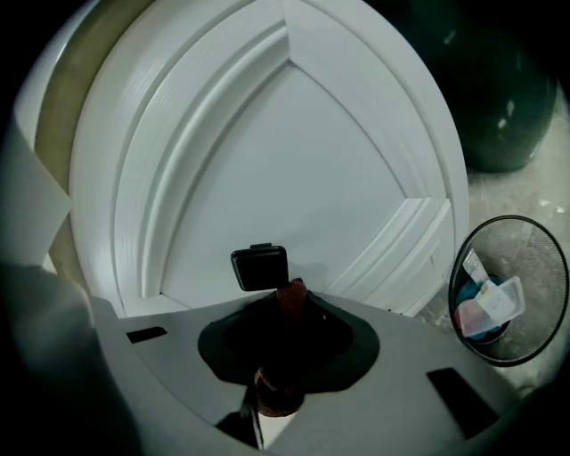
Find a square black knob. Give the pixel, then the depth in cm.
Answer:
(x=259, y=267), 7 cm
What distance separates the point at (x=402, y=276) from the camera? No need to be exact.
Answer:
10 cm
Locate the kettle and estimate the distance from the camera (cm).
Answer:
I can't tell, because I don't see any kettle.
